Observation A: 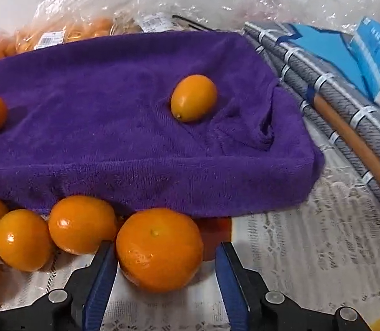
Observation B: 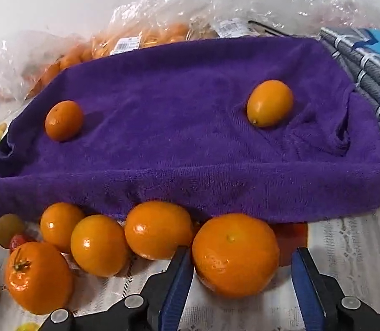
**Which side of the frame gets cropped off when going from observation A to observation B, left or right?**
right

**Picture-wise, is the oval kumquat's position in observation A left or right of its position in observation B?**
left

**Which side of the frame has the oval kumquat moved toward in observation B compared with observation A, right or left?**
right

